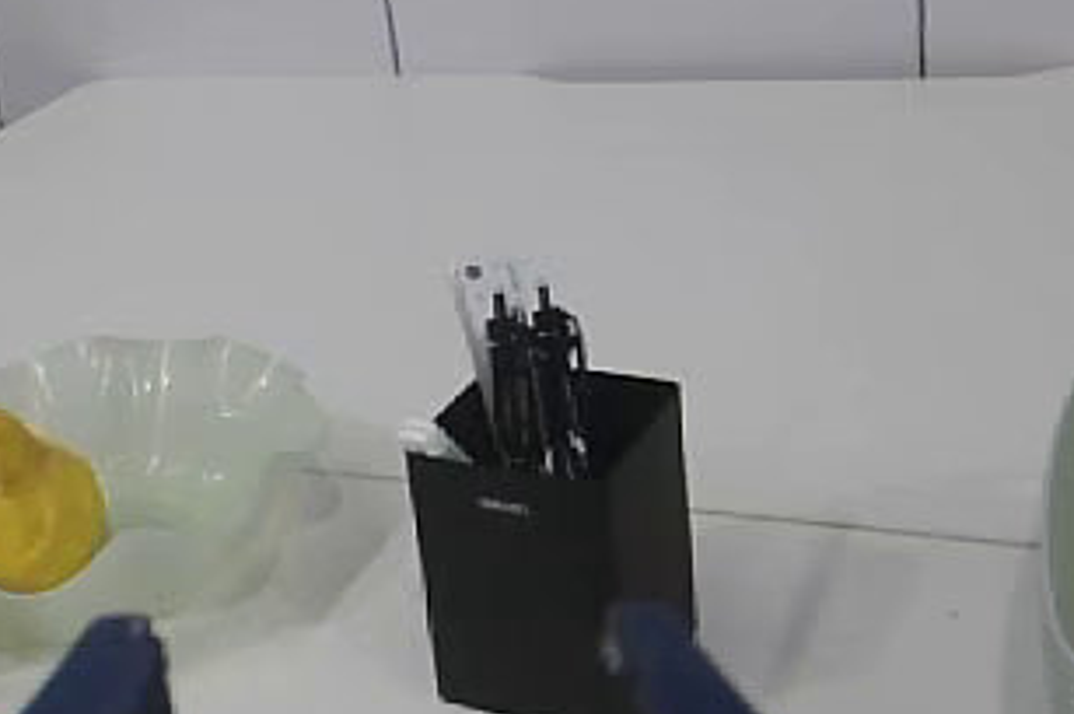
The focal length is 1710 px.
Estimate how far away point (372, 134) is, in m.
1.250
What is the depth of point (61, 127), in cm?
139.5
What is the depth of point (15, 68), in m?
1.586
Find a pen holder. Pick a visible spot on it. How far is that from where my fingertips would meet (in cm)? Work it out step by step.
Where the fingertips would meet: at (360, 660), depth ≈ 12.1 cm
Pen holder: at (530, 558), depth ≈ 56.6 cm
Ahead = object depth - fingertip depth = 56.6 - 12.1 = 44.5 cm
Right of the fingertips ≈ 5.2 cm
Down from the fingertips ≈ 6.0 cm
Distance = √(ahead² + right² + down²) = √(44.5² + 5.2² + 6.0²) = 45.2 cm
